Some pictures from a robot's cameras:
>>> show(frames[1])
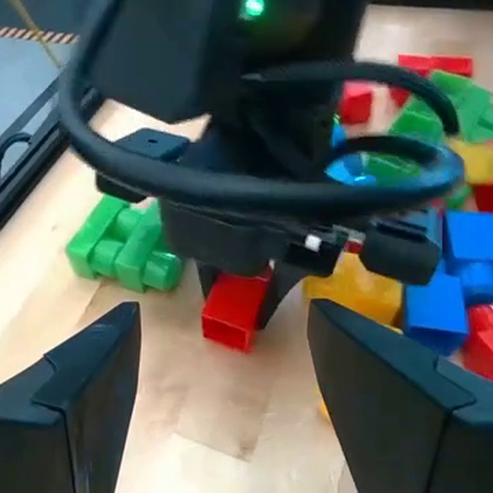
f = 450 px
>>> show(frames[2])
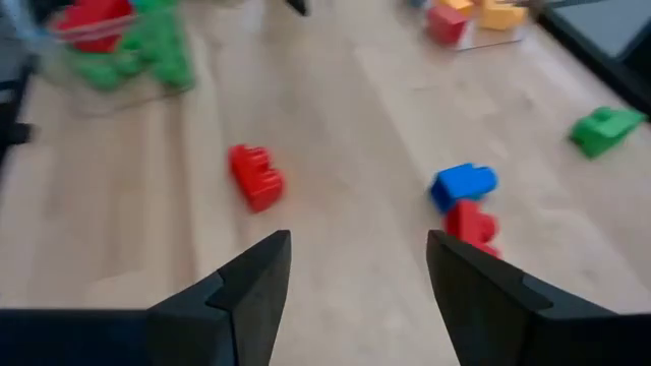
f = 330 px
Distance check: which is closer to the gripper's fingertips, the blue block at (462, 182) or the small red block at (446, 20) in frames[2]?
The blue block.
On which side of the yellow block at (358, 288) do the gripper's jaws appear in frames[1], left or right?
Left.
